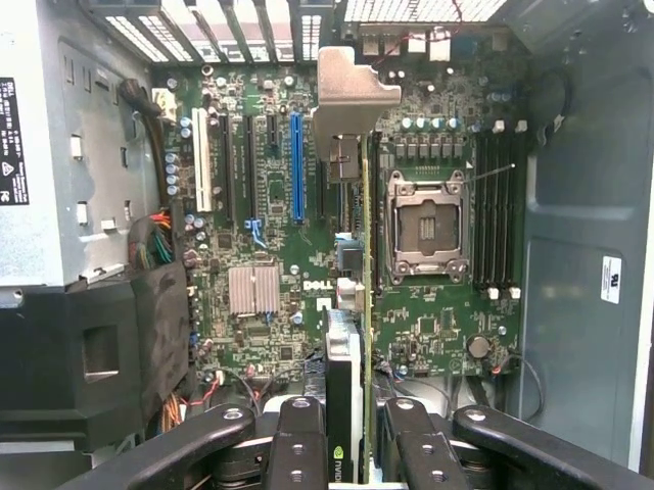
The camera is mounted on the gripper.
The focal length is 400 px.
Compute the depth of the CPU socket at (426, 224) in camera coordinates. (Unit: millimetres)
362mm
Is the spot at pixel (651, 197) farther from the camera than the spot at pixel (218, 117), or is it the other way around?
The spot at pixel (218, 117)
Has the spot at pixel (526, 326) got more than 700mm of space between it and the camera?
No
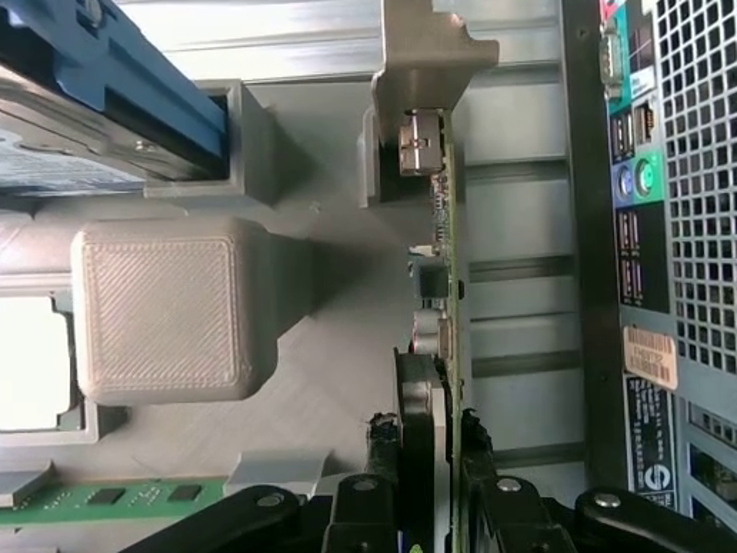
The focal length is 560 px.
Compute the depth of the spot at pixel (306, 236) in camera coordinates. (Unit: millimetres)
229mm
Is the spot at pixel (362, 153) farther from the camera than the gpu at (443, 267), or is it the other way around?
The spot at pixel (362, 153)
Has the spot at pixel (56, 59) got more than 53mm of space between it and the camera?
Yes
